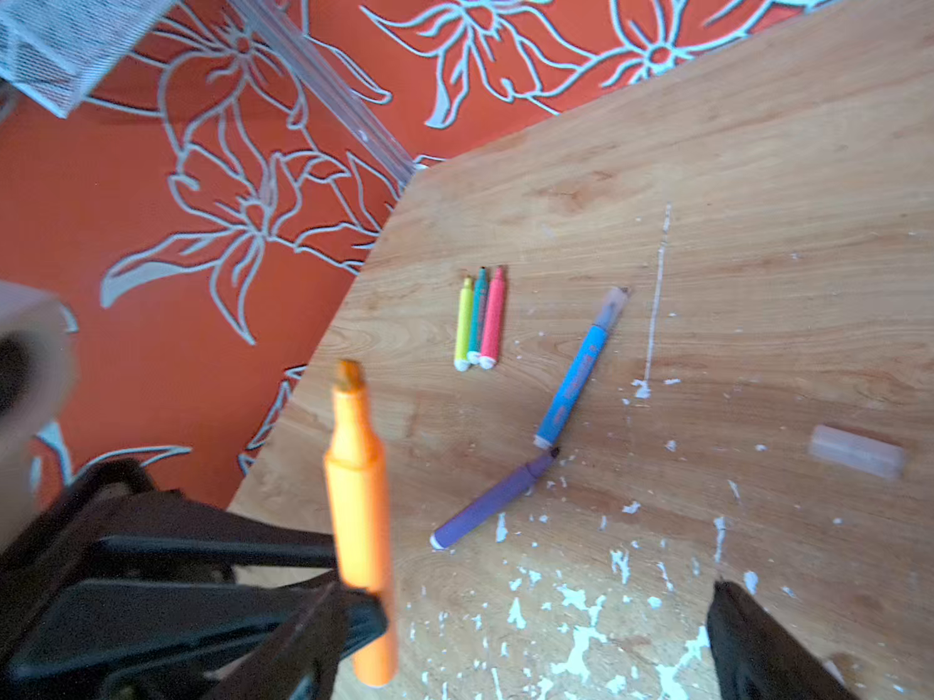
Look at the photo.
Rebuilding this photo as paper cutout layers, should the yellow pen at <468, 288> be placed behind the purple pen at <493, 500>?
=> yes
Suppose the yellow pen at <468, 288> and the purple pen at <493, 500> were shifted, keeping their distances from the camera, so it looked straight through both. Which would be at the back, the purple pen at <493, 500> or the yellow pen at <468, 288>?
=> the yellow pen
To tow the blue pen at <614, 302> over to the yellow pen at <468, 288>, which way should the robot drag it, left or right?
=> left
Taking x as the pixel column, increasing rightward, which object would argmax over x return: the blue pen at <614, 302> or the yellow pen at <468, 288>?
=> the blue pen
